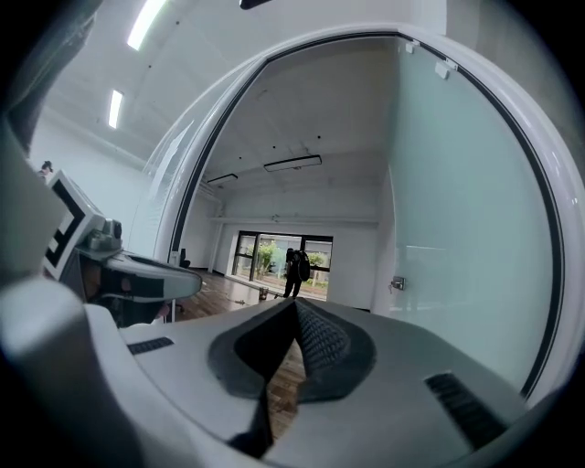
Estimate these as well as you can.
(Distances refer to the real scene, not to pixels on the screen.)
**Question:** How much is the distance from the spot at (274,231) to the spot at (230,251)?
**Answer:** 2.01 metres

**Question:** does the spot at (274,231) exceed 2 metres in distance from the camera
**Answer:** yes

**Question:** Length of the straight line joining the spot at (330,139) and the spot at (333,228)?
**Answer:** 2.12 metres

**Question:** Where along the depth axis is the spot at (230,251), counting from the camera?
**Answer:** 4.95 metres

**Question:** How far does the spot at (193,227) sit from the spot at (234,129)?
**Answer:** 3.91 metres

